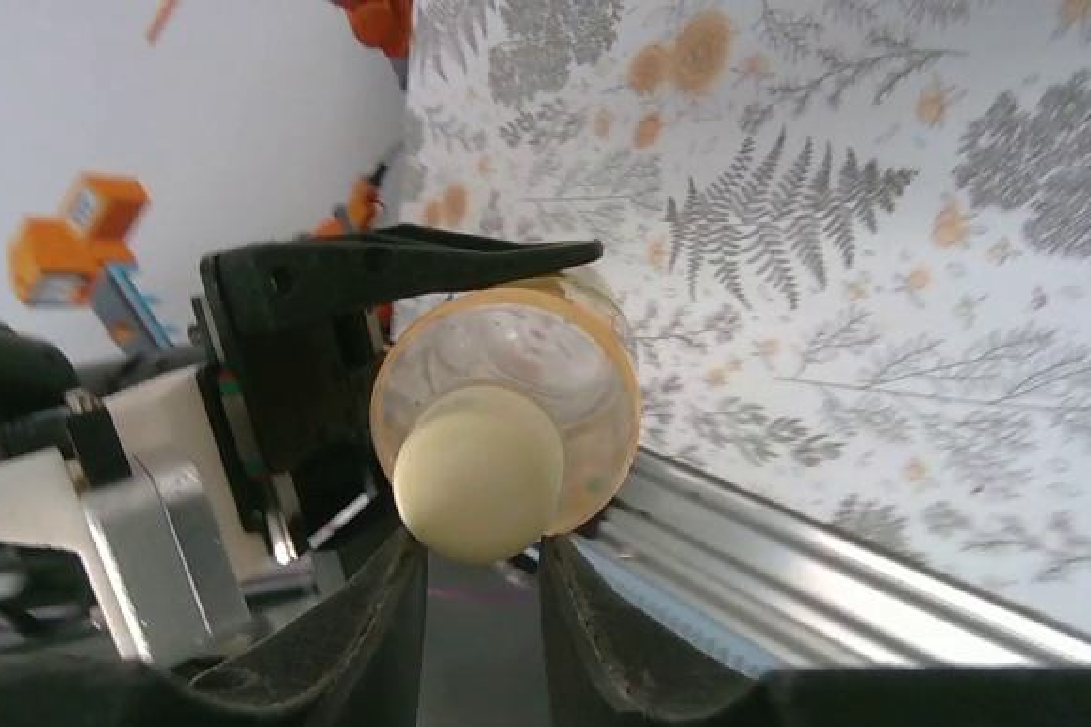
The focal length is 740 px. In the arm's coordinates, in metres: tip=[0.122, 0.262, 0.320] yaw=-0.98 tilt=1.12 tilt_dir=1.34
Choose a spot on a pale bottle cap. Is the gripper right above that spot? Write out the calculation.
Pale bottle cap: pixel (479, 477)
Going straight down, the gripper lands at: (1060, 435)
Gap right in the picture ≈ 0.013 m (as if seen from straight overhead; perspective puts the point's pixel left of the landing spot)
Gap up in the picture ≈ 0.017 m (as if seen from straight overhead; perspective puts the point's pixel below the landing spot)
Picture right, in the arm's axes = (cos(yaw), sin(yaw)) = (cos(-0.98), sin(-0.98)) = (0.557, -0.830)
Picture up, in the arm's axes = (-sin(yaw), cos(yaw)) = (0.830, 0.557)
Move = gap right · picture right + gap up · picture up = 0.013 · (0.557, -0.830) + 0.017 · (0.830, 0.557) = (0.021, -0.001) m
New position = tip + move = (0.122, 0.262) + (0.021, -0.001) = (0.143, 0.261) m
Length of the move = √(0.021² + (-0.001)²) = 0.021 m
Lined up (within 0.02 m)? 0.021 ≥ 0.02, so no
